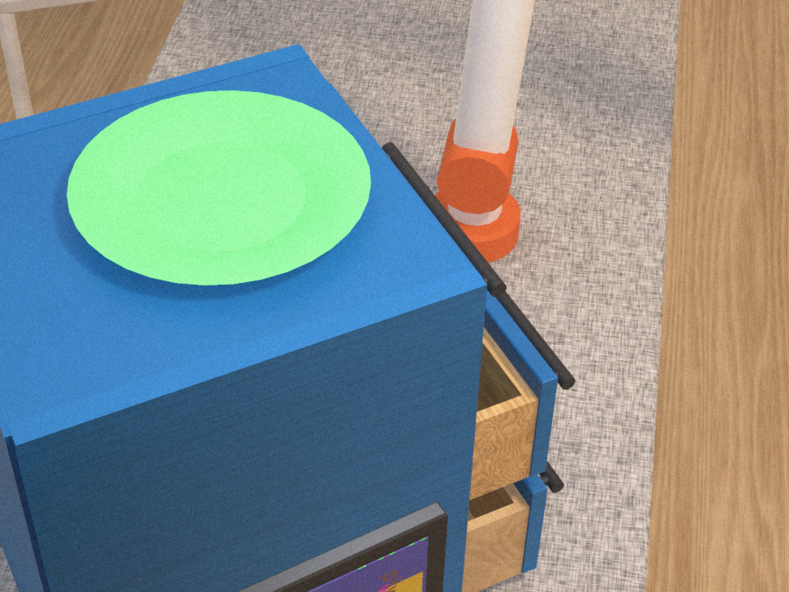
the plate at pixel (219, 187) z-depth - 0.88 meters.
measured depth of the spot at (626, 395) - 1.27 meters.
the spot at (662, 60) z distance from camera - 1.62 meters.
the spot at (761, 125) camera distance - 2.87 meters.
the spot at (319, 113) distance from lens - 0.92 meters.
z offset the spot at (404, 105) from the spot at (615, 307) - 0.21 meters.
